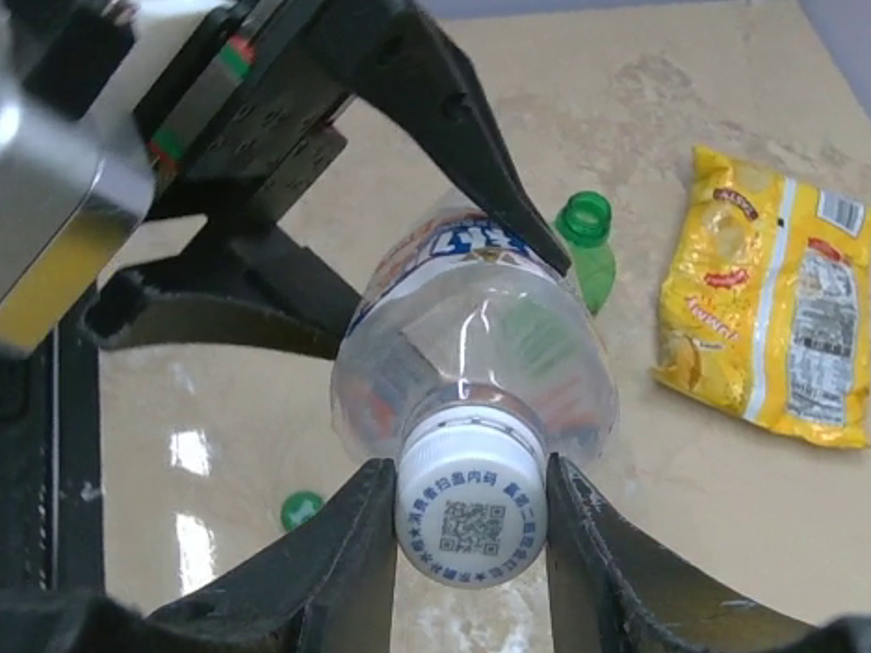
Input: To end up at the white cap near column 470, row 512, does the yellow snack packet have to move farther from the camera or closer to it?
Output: closer
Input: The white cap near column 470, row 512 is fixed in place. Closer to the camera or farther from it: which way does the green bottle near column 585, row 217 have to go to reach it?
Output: closer
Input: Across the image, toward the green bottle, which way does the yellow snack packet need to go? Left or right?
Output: left
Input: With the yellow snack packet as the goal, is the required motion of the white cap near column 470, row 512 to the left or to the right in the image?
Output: right
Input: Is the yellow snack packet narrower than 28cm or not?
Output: yes
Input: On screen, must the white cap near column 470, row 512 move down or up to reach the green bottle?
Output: up
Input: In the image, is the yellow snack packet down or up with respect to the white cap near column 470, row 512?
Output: up
